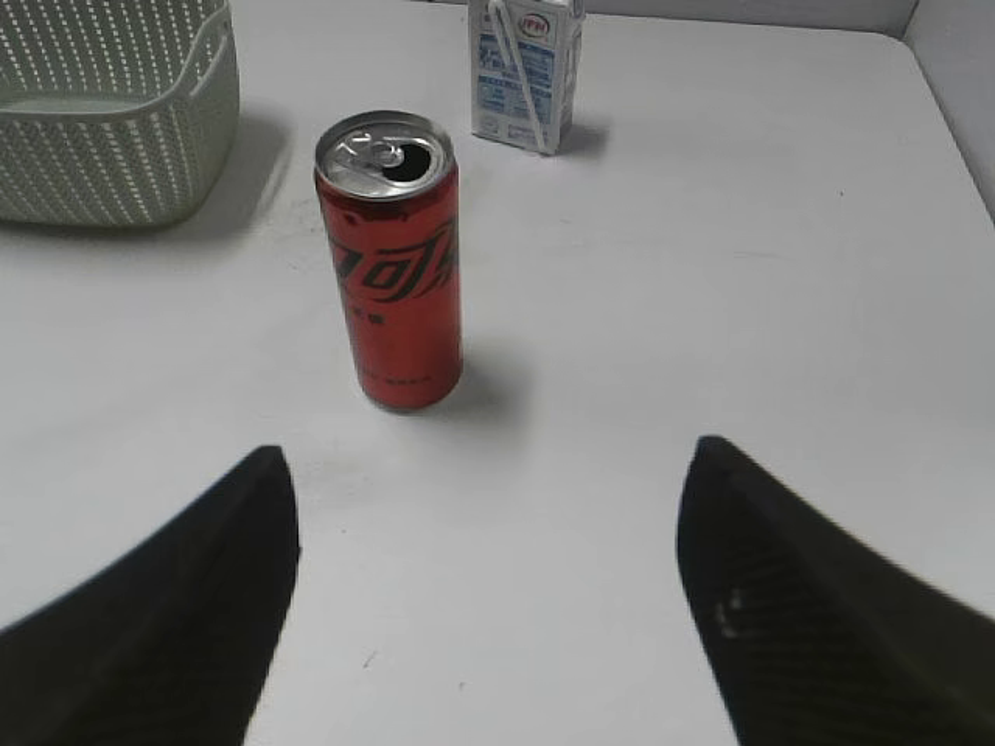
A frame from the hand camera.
Give me the side offset to the can seen at [384, 163], measured from the fingertips.
0.036 m to the left
What's the along-axis gap between the gripper tips and the can seen at [384, 163]?
around 0.183 m
Along the gripper frame's vertical axis, how far is the can seen at [384, 163] from where the gripper points?
0.018 m up
